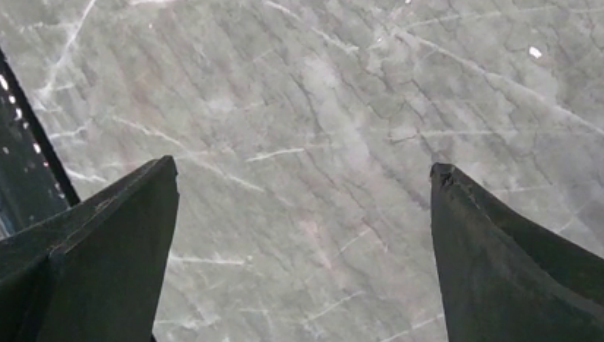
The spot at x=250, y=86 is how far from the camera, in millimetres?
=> approx. 272 mm
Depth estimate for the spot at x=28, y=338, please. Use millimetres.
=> approx. 81 mm
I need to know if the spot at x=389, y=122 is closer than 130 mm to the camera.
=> no
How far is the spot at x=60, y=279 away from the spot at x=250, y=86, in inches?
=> approx. 7.5 in
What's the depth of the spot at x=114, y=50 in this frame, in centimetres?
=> approx. 31.0 cm
